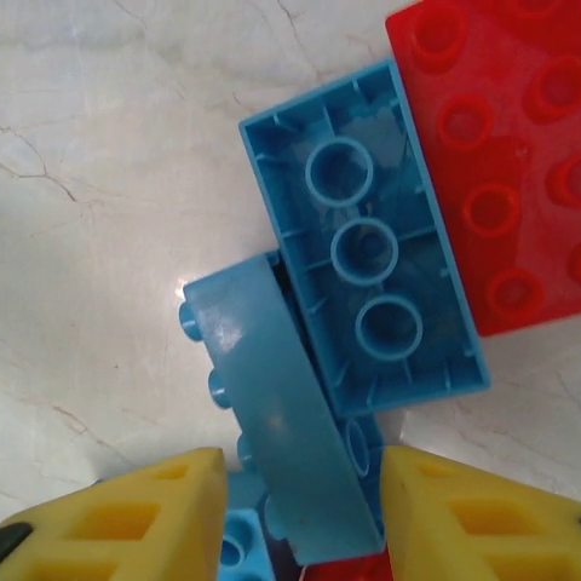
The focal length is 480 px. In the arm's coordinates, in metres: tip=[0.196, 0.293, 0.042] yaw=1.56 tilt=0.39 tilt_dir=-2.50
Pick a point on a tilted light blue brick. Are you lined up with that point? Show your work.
Tilted light blue brick: pixel (276, 412)
Going straight down, the gripper lands at: (303, 469)
Offset right in the picture: about -0.005 m
Offset up in the picture: about 0.012 m
Picture right, in the arm's axes = (cos(yaw), sin(yaw)) = (cos(1.56), sin(1.56)) = (0.011, 1.000)
Picture up, in the arm's axes = (-sin(yaw), cos(yaw)) = (-1.000, 0.011)
Move = offset right * picture right + offset up * picture up = -0.005 * (0.011, 1.000) + 0.012 * (-1.000, 0.011) = (-0.012, -0.005) m
New position = tip + move = (0.196, 0.293) + (-0.012, -0.005) = (0.184, 0.288) m
Distance to move = sqrt((-0.012)^2 + (-0.005)^2) = 0.013 m
Lined up (within 0.02 m)? 0.013 < 0.02, so yes
